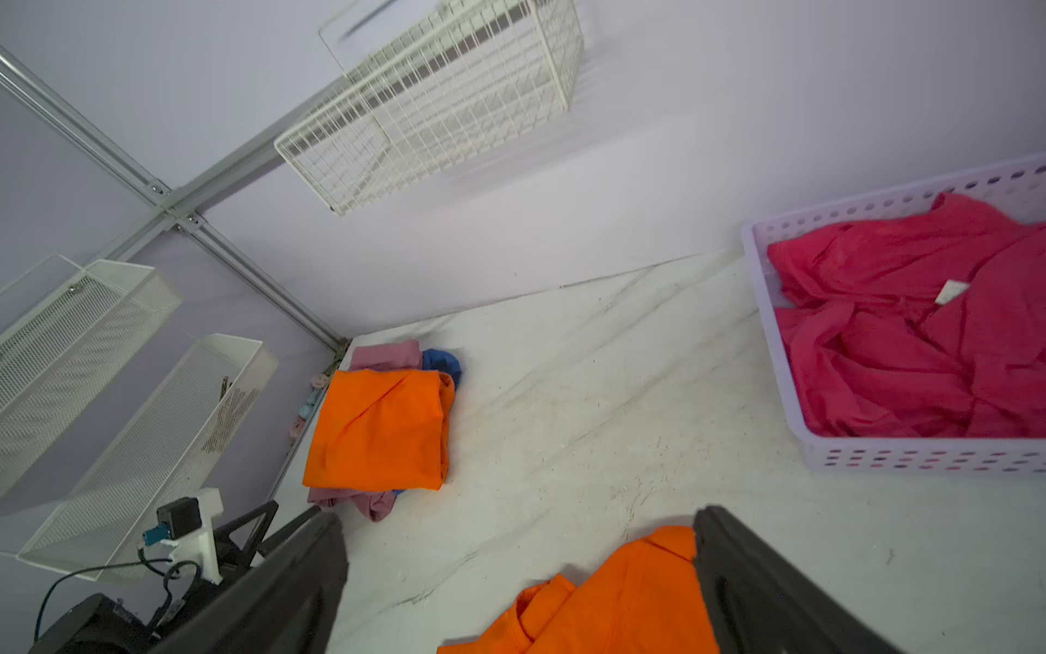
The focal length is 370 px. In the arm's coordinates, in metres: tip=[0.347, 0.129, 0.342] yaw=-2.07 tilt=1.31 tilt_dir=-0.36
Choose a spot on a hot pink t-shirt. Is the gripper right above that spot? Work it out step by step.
Hot pink t-shirt: pixel (905, 340)
Going straight down, the gripper lands: below the picture
Offset right in the picture ~ 0.245 m
Offset up in the picture ~ 0.195 m
Picture right, in the arm's axes = (cos(yaw), sin(yaw)) = (cos(-2.07), sin(-2.07)) = (-0.479, -0.878)
Picture up, in the arm's axes = (-sin(yaw), cos(yaw)) = (0.878, -0.479)
Move = offset right * picture right + offset up * picture up = 0.245 * (-0.479, -0.878) + 0.195 * (0.878, -0.479) = (0.054, -0.309) m
Target = tip + move = (0.347, 0.129) + (0.054, -0.309) = (0.401, -0.180) m
Distance to move = sqrt(0.054**2 + (-0.309)**2) = 0.314 m
Lined up (within 0.02 m)? 0.314 >= 0.02, so no
